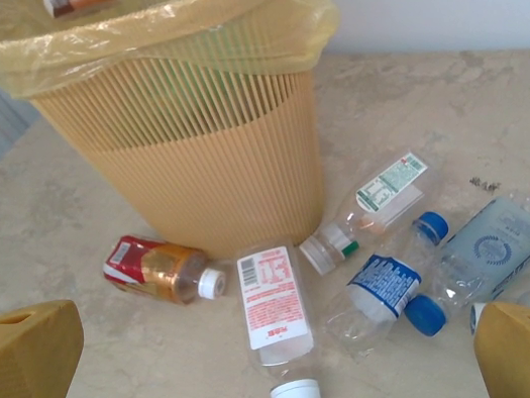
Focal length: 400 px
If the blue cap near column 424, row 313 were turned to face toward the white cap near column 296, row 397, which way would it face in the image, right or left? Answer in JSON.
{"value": "left"}
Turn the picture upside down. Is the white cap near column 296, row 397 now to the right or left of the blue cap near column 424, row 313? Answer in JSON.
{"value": "right"}
